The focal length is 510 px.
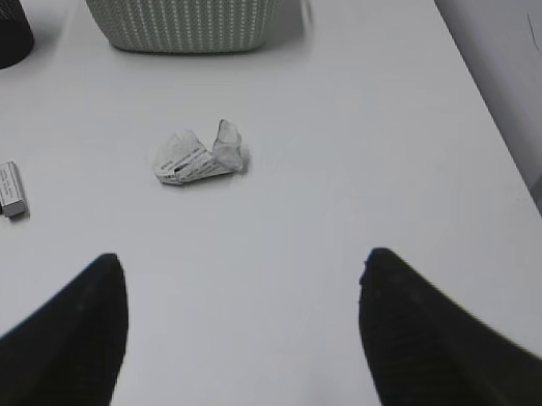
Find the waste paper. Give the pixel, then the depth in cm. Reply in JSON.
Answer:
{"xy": [199, 156], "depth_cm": 41.7}

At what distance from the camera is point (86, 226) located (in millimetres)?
393

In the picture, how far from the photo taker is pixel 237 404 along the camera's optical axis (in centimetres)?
32.3

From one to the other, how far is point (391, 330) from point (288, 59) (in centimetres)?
45.2

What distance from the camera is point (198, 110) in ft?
1.55

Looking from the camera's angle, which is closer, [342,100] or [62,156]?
[62,156]

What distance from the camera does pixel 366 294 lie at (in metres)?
0.12

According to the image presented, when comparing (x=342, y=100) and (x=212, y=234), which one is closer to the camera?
(x=212, y=234)

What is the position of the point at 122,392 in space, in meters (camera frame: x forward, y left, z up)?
(0.324, 0.094, -0.119)

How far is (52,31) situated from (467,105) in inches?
16.92

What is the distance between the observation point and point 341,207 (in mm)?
412

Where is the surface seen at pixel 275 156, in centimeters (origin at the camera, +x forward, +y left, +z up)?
(44.1, -0.4, 4.0)

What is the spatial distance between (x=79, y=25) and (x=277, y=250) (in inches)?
13.61

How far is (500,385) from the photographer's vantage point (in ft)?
0.23

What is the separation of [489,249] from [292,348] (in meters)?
0.17

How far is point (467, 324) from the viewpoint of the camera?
0.290 ft

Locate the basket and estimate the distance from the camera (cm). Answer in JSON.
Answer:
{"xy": [179, 0], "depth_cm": 45.8}

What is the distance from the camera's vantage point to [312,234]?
396 mm

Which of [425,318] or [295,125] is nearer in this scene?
[425,318]
